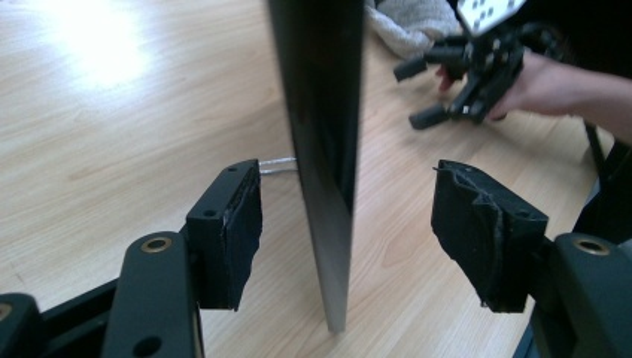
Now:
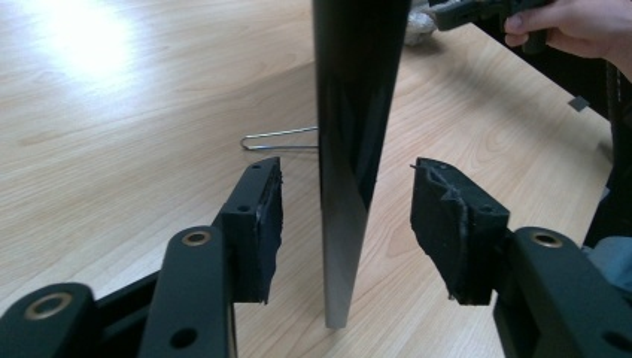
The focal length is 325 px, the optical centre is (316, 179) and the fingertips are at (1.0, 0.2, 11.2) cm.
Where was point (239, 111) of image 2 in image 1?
[250, 137]
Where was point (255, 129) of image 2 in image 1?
[265, 153]
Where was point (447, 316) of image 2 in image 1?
[435, 318]
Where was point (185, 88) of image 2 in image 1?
[202, 118]
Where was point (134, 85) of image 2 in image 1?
[158, 118]
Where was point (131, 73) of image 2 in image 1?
[155, 107]
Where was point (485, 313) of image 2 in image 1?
[470, 315]
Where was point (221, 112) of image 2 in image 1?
[235, 139]
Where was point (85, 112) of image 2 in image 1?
[119, 146]
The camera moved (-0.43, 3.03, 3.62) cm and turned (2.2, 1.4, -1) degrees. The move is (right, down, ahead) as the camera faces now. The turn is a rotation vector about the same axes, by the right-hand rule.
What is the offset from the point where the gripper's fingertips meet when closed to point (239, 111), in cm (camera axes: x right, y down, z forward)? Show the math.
Same point in image 1: (250, 137)
Lens distortion: small
Without the rotation = (250, 137) rotated by (-2.2, -1.4, 1) degrees = (243, 148)
Disparity in y = 148 - 111 = 37 px
Pixels from centre = 148 - 179 = -31 px
Depth = (focal length * move down - pixels from centre * move ahead) / disparity = (325 * 3.03 - (-31) * 3.62) / 37 = (984.75 - (-112.22)) / 37 = 1096.97 / 37 = 29.6 cm
Right of the camera = (x - centre x) * depth / focal length = (239 - 316) * 29.6 / 325 = -7.0 cm
Down from the camera = (y - centre y) * depth / focal length = (111 - 179) * 29.6 / 325 = -6.2 cm
Offset = (right, down, depth) - fingertips = (-7.0, -6.2, 29.6) - (1.0, 0.2, 11.2) = (-8.0, -6.4, 18.4) cm
Between the fingers? no
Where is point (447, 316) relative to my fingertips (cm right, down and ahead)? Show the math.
Same point in image 1: (435, 318)
Lens distortion: small
Without the rotation = (435, 318) rotated by (-2.2, -1.4, 1) degrees = (425, 334)
Disparity in x = 425 - 447 = -22 px
Pixels from centre = 425 - 316 = 109 px
Depth = (focal length * move right - pixels from centre * move ahead) / disparity = (325 * (-0.43) - 109 * 3.62) / (-22) = (-139.75 - 394.58) / (-22) = -534.33 / (-22) = 24.3 cm
Right of the camera ≈ 9.9 cm
Down from the camera ≈ 10.4 cm
Offset = (right, down, depth) - fingertips = (9.9, 10.4, 24.3) - (1.0, 0.2, 11.2) = (8.9, 10.2, 13.1) cm
Between the fingers? no
